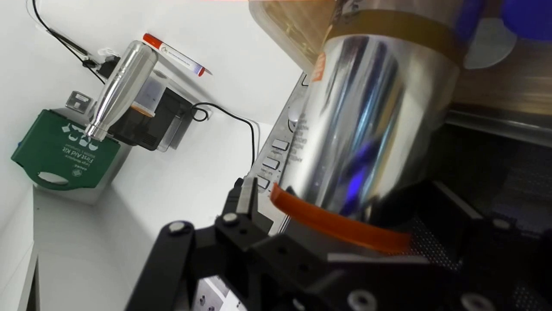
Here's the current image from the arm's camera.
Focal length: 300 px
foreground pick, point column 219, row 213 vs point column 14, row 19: point column 219, row 213
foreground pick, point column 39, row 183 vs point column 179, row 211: point column 179, row 211
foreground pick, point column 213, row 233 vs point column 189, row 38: point column 213, row 233
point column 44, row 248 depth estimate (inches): 37
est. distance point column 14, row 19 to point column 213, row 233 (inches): 65
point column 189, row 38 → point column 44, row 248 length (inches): 35
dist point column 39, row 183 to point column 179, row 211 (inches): 33
